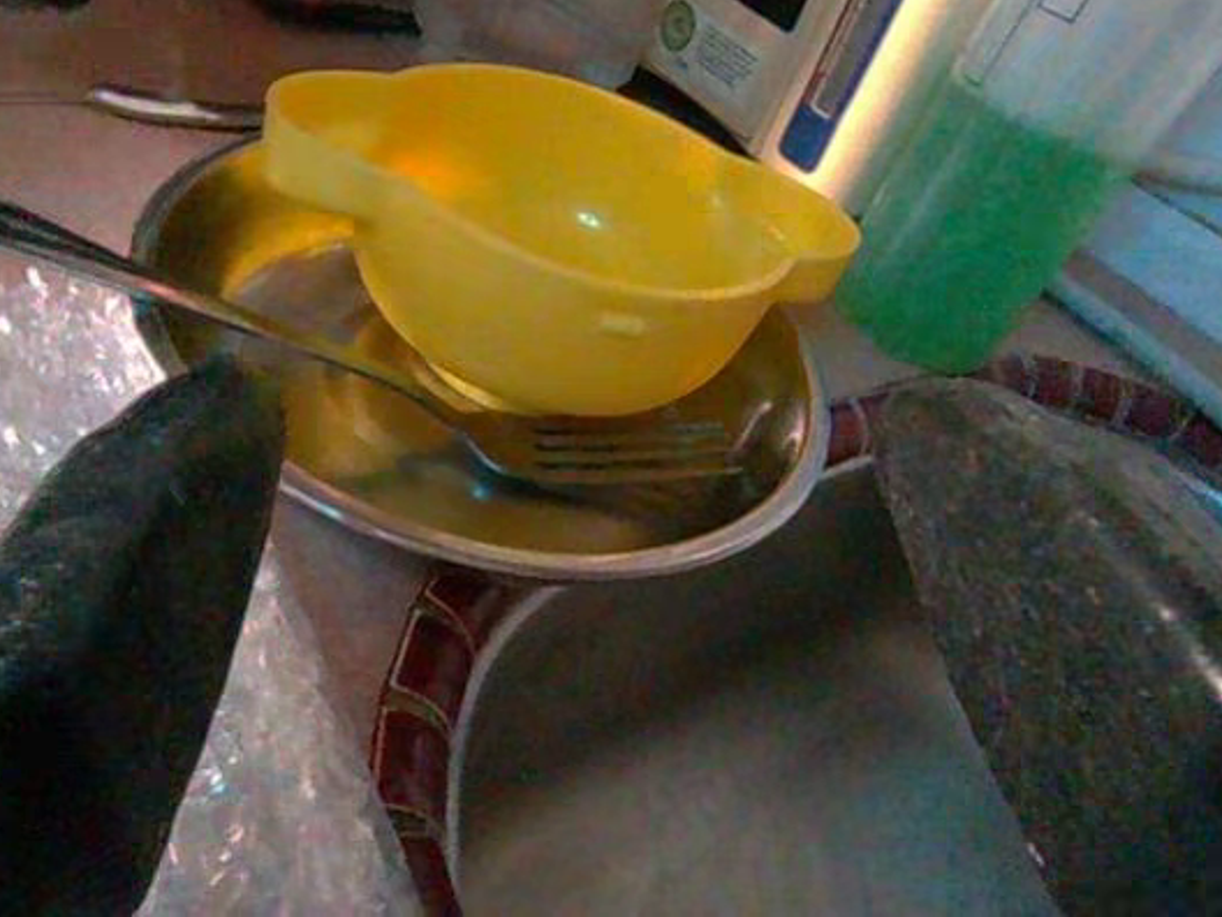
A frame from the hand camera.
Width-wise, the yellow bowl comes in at 0.114 m.
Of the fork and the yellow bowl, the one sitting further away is the yellow bowl.
